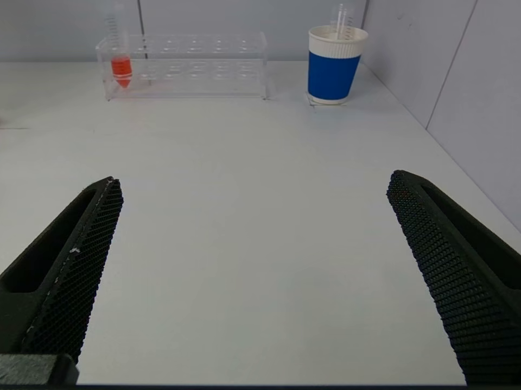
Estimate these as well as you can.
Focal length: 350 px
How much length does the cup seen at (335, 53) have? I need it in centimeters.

8.8 cm

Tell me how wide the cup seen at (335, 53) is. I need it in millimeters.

63 mm

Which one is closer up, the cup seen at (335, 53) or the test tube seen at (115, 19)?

The cup

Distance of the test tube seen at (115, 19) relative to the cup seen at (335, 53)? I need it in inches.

15.6 in

